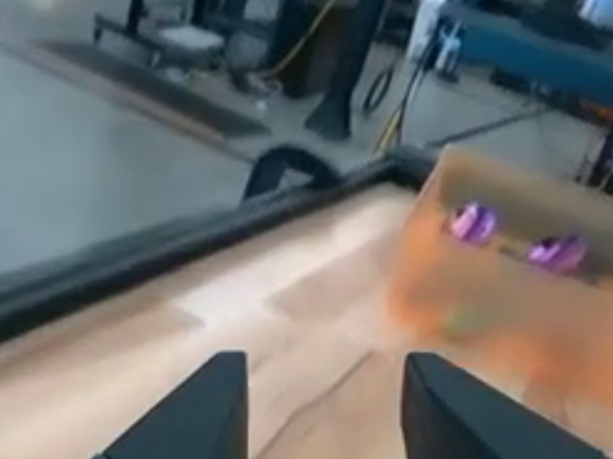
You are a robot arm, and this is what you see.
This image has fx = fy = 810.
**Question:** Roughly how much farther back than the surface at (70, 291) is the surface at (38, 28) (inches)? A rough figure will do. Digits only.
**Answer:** 174

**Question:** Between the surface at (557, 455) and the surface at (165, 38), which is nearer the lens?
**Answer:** surface at (557, 455)

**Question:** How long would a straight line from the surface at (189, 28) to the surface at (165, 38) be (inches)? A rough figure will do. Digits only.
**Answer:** 9

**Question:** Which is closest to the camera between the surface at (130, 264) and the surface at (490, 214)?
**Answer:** surface at (130, 264)

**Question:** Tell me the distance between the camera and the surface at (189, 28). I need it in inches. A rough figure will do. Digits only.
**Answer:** 194

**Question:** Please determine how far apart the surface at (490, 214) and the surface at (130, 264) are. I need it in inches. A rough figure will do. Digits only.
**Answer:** 15

